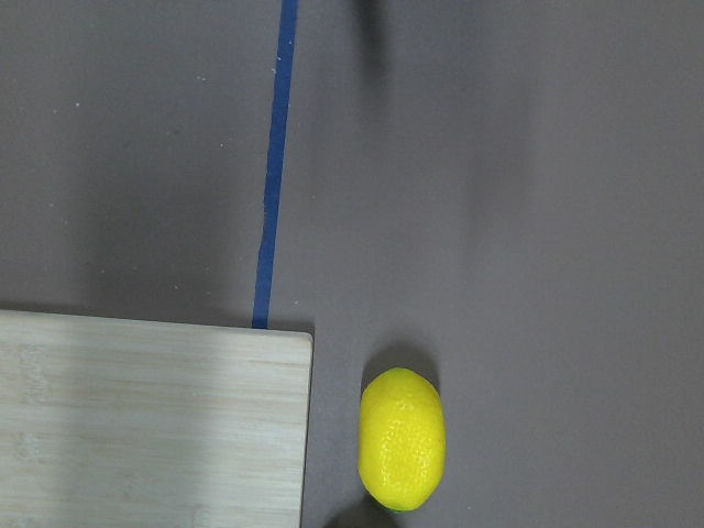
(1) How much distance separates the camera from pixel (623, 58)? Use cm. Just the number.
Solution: 31.8
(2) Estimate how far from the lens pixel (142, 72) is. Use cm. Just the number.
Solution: 31.2
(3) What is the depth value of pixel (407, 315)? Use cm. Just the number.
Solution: 33.0
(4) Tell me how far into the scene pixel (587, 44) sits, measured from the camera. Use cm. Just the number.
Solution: 31.7
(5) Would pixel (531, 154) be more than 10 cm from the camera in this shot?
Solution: yes
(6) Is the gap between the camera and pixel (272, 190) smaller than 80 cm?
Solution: yes
